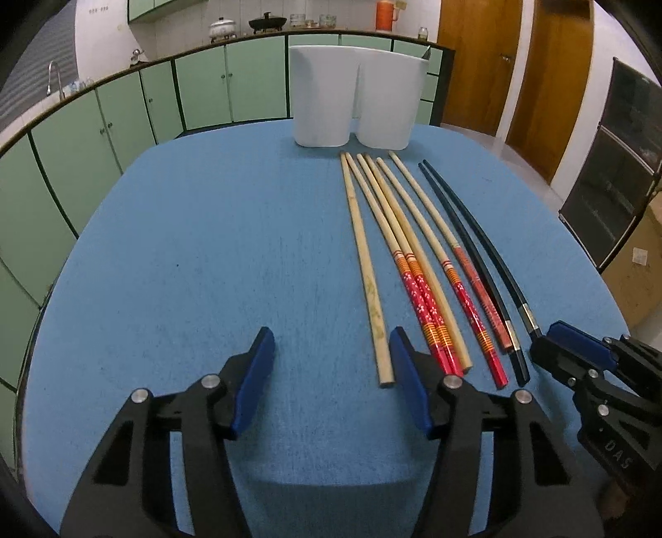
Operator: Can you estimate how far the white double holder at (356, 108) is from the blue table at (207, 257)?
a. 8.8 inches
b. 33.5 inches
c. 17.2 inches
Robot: a. 8.8 inches
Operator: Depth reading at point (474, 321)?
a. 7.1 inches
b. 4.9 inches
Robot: b. 4.9 inches
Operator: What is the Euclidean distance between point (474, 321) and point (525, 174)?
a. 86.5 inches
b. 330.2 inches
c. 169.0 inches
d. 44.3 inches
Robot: a. 86.5 inches
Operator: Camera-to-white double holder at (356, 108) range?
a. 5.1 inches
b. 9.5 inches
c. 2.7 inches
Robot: b. 9.5 inches
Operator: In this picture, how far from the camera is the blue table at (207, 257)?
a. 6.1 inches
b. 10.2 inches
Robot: a. 6.1 inches
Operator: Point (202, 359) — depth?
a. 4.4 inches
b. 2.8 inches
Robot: a. 4.4 inches
